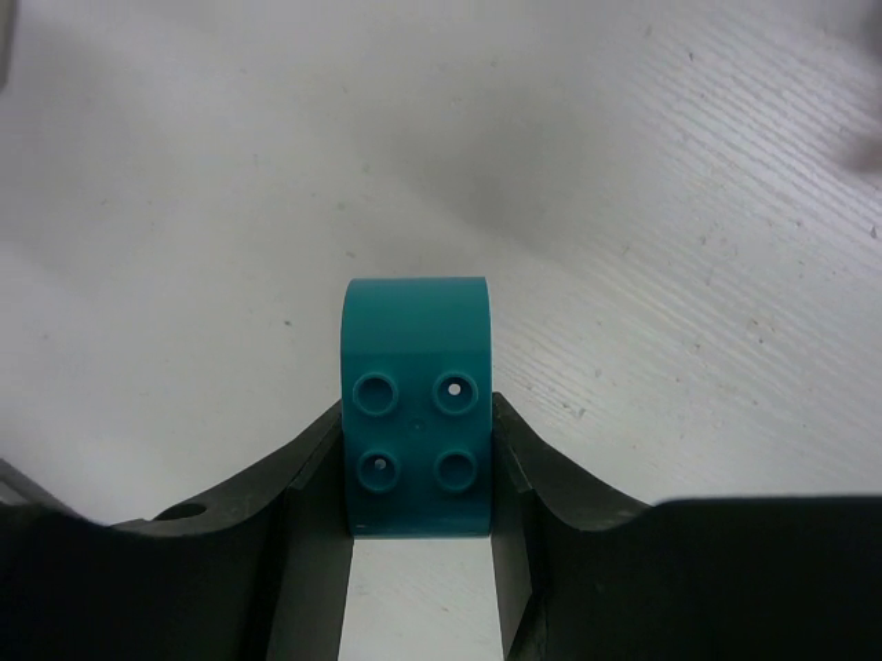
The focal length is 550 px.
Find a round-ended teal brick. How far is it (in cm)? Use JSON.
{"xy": [415, 336], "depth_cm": 11.5}
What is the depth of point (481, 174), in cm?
20.1
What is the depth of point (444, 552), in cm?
27.0
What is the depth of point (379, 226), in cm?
22.1
